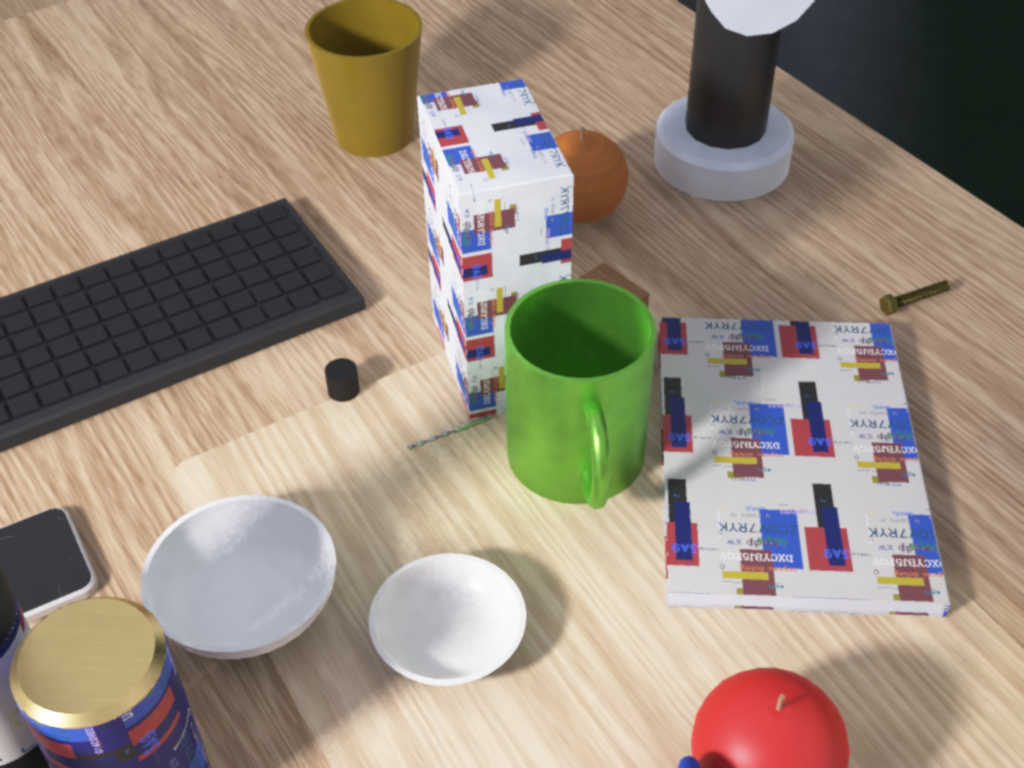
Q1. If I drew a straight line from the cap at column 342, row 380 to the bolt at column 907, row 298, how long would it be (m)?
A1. 0.382

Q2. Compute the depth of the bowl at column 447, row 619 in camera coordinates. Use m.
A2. 0.718

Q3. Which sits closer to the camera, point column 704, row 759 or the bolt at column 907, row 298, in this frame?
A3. point column 704, row 759

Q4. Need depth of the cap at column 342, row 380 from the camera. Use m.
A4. 0.826

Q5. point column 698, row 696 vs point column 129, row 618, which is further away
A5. point column 698, row 696

